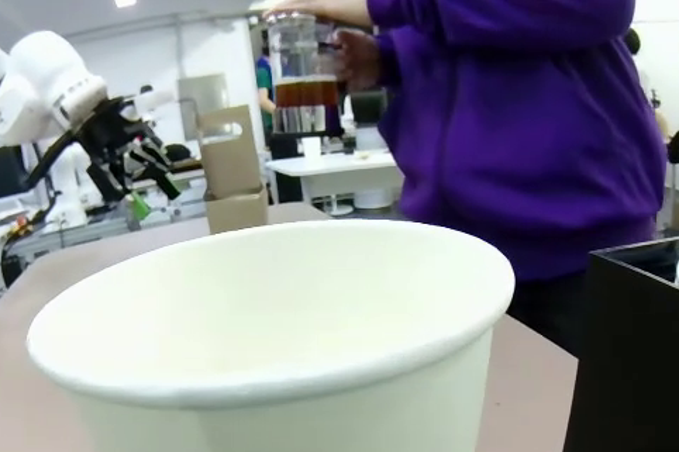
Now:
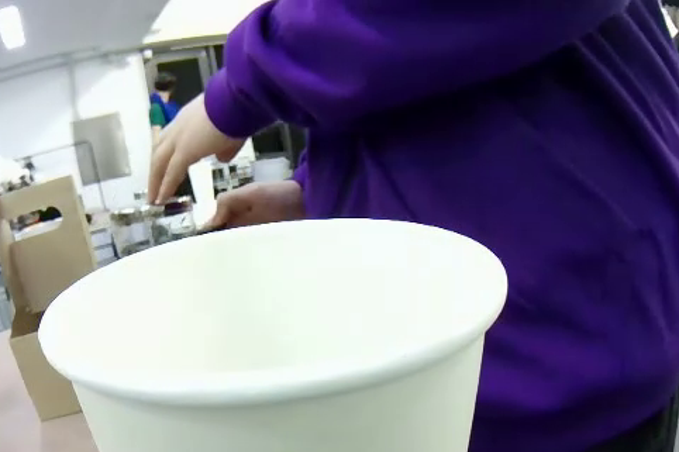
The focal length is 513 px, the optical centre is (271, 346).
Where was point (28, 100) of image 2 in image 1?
[136, 56]
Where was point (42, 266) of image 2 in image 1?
[224, 164]
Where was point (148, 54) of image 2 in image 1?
[254, 20]
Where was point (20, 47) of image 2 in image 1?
[130, 6]
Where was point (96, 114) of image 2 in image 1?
[201, 74]
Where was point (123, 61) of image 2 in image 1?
[229, 25]
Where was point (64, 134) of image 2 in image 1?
[169, 90]
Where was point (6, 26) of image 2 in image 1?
out of view
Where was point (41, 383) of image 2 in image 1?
hidden
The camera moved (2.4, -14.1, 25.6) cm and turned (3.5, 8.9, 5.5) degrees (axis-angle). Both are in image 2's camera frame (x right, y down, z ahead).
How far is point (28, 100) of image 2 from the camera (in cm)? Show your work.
Match in image 1: (136, 56)
Lens distortion: too large to triangulate
Depth ≈ 507.5 cm
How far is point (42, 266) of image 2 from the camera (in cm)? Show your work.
Match in image 1: (224, 164)
Lens distortion: too large to triangulate
Depth ≈ 49.8 cm
